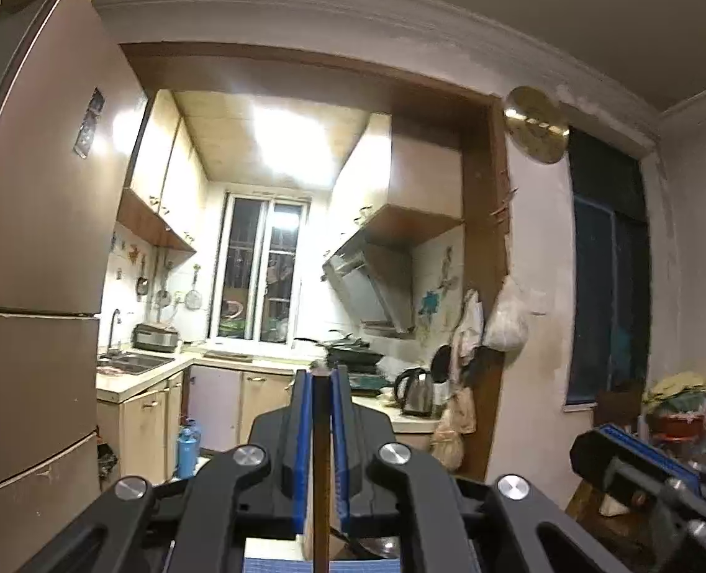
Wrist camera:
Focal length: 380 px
How far from the camera would you say point (x=152, y=404) is? Answer in feet.
5.4
How far from the camera would you say point (x=261, y=363) is? Answer in feet.
9.5
How far from the camera would you say point (x=588, y=82) is? Answer in feet.
5.0
How far from the camera would you say point (x=90, y=389) is? Answer in feet.
2.8
How far from the camera would you say point (x=346, y=192) is? Answer in feet.
8.1
How far from the camera would you say point (x=174, y=419) is? Answer in feet.
7.0
